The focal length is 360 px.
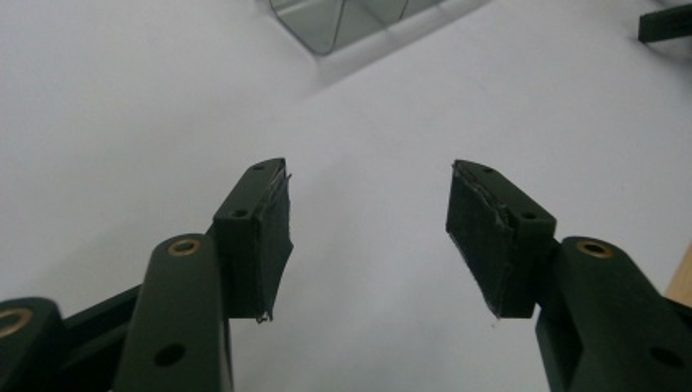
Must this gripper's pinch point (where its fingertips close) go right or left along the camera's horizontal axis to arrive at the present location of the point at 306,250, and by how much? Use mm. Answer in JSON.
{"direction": "left", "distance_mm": 28}

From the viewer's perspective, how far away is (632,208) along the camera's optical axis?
0.217 meters

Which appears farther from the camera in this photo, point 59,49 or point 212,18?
point 212,18

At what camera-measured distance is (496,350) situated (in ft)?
0.512

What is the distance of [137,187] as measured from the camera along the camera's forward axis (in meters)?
0.153

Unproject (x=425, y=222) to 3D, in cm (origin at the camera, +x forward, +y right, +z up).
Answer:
(17.8, 4.0, -1.3)

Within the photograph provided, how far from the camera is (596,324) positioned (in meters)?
0.056

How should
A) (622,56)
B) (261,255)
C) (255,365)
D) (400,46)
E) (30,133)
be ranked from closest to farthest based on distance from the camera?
1. (261,255)
2. (255,365)
3. (30,133)
4. (400,46)
5. (622,56)

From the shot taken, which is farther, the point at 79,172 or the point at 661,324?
the point at 79,172

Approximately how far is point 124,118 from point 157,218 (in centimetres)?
5.6

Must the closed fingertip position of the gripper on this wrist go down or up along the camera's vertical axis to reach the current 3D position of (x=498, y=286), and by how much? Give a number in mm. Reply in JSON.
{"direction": "down", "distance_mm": 19}

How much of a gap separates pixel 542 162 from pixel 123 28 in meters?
0.254

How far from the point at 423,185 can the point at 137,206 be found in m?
0.136

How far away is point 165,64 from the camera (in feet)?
0.612

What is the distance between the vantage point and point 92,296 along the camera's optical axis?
13.1 centimetres

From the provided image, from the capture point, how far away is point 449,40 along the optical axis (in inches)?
9.96

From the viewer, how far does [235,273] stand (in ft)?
0.262

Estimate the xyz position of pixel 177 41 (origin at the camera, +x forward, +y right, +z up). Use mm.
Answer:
(196, -94, 86)

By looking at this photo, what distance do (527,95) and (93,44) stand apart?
265 mm

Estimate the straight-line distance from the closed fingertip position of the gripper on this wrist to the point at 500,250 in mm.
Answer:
41

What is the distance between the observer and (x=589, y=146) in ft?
0.770

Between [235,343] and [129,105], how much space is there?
124 millimetres

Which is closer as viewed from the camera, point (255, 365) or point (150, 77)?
point (255, 365)

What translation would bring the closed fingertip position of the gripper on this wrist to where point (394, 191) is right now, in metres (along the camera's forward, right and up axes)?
(0.071, 0.015, 0.004)

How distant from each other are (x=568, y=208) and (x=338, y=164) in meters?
0.137

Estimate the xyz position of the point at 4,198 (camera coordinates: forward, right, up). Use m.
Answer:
(0.139, -0.135, -0.001)

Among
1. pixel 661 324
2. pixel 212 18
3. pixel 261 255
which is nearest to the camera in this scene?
pixel 661 324
